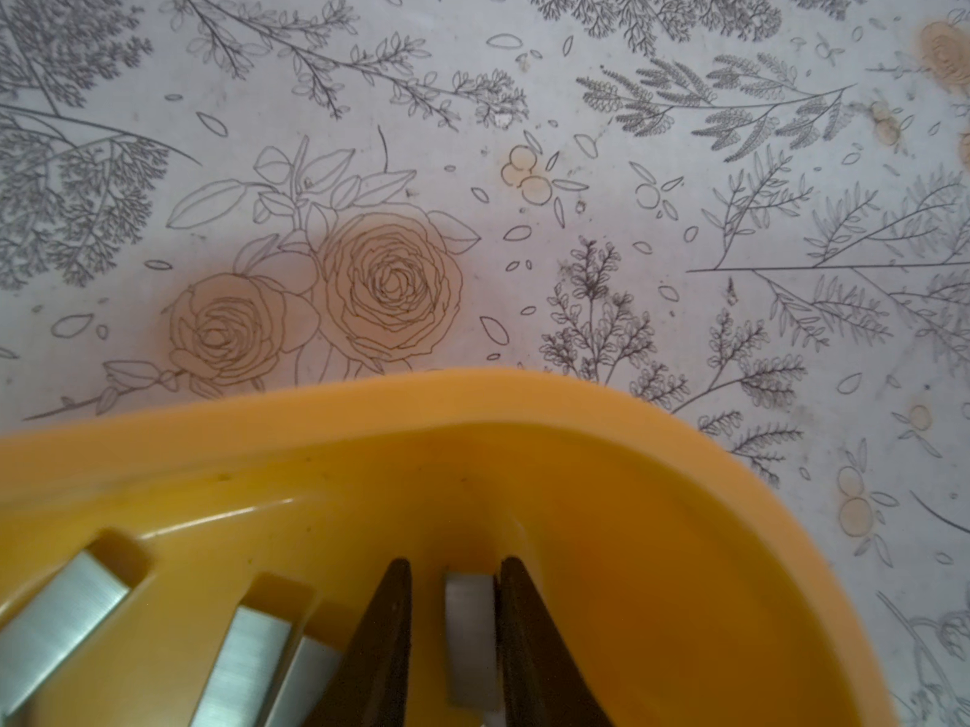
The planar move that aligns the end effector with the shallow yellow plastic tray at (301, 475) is 3.5 cm left and 2.0 cm up.
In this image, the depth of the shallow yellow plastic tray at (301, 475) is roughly 9.5 cm.
